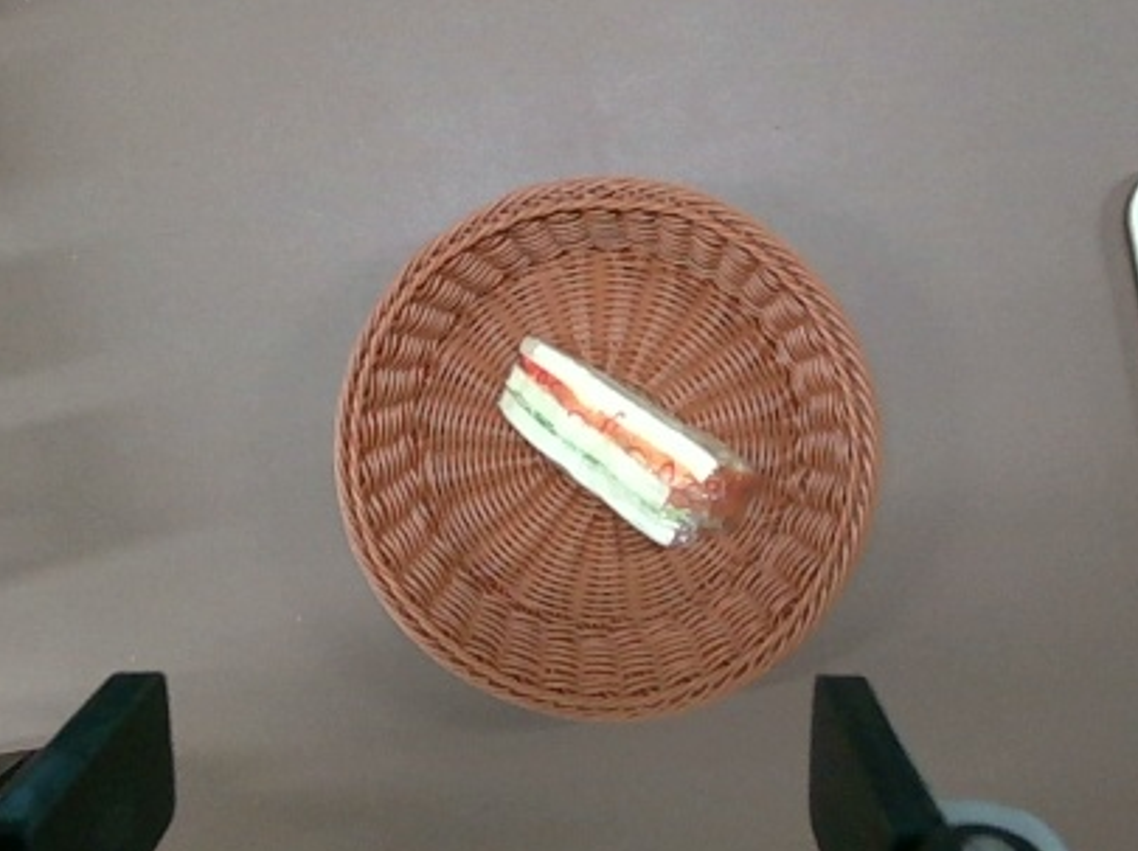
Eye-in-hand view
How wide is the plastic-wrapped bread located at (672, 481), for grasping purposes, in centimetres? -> 5.5 cm
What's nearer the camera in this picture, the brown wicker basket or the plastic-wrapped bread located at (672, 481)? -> The plastic-wrapped bread
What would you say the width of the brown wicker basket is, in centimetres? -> 29.0 cm
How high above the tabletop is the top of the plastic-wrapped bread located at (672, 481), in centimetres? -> 12.3 cm
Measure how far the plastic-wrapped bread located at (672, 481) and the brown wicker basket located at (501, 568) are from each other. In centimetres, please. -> 15.8 cm
